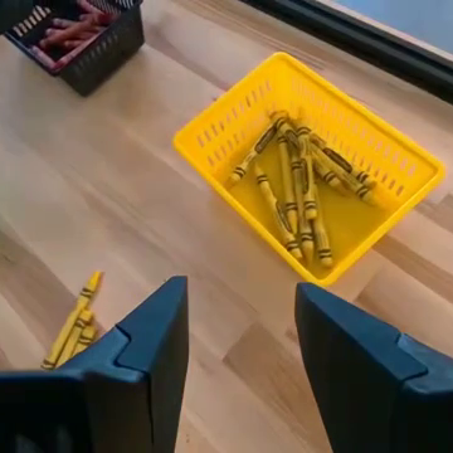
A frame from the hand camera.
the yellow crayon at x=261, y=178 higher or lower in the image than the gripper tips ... higher
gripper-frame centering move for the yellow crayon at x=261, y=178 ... 2.6 cm to the right, then 2.2 cm down
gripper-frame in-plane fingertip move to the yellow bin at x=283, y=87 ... 4.5 cm to the right, then 4.5 cm up
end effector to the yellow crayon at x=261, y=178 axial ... 22.3 cm
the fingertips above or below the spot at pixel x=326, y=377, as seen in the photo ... above
